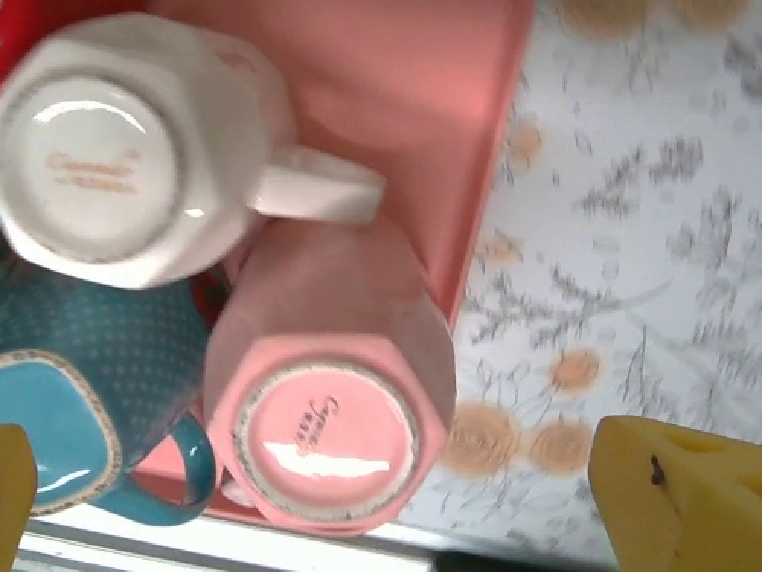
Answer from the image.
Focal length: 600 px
Tallying items from right to left across the image, does the white mug at (102, 167) get tallied before the pink mug at (323, 412)? no
Compared with the white mug at (102, 167), does the pink mug at (323, 412) have more room between it and the photo's top edge? yes
If you tore the picture into two strips with a vertical tear separating the pink mug at (323, 412) from the white mug at (102, 167), which strip would the white mug at (102, 167) be on, the right or left strip? left
If pixel rows were numbered from the bottom of the photo upward, which of the pink mug at (323, 412) or the white mug at (102, 167) would sit on a lower-numbered row? the pink mug
